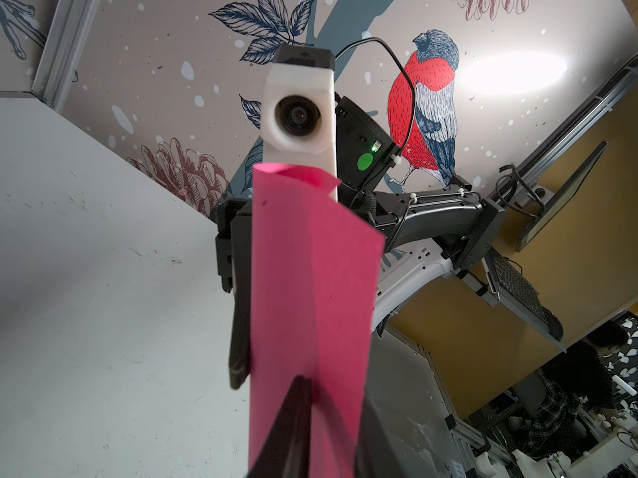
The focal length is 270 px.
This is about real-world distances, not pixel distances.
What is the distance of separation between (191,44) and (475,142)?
2.346 feet

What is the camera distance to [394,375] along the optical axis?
73.7 centimetres

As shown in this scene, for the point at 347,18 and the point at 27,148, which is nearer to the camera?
the point at 27,148

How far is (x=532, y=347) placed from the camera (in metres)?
0.985

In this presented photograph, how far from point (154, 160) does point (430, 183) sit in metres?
0.735

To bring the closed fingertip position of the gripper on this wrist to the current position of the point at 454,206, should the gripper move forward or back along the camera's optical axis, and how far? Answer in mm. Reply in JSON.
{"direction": "forward", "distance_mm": 262}

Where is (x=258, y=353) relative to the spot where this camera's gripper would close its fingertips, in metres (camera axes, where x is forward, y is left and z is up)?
(0.011, 0.028, 0.007)

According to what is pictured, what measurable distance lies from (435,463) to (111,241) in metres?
0.770

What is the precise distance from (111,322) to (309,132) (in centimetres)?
40.1

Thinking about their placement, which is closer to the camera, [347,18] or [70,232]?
[70,232]

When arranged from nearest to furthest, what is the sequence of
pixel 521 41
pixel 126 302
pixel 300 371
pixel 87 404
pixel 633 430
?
pixel 300 371, pixel 87 404, pixel 126 302, pixel 521 41, pixel 633 430

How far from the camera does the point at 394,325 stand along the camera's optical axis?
3.172ft

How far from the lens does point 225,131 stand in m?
0.683

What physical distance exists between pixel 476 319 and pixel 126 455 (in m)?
1.004

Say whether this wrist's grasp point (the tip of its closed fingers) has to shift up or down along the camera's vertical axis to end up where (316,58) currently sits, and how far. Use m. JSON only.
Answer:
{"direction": "up", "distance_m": 0.129}

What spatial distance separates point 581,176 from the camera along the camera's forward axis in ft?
1.789

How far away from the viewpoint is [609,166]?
0.696 metres

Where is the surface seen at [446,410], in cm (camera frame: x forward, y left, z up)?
(78.3, -37.7, -47.2)

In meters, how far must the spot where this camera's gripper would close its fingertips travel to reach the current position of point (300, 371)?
0.014

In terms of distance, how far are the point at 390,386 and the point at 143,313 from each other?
1.882 feet

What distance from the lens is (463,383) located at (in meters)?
1.067

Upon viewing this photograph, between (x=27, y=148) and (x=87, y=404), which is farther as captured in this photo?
(x=27, y=148)

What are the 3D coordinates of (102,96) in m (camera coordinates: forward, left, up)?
(0.663, 0.519, 0.322)

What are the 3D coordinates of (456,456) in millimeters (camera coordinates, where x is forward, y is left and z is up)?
(653, -340, -501)

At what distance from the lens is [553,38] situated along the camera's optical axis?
1.866ft

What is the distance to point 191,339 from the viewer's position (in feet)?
1.436

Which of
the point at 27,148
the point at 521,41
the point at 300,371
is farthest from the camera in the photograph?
the point at 521,41
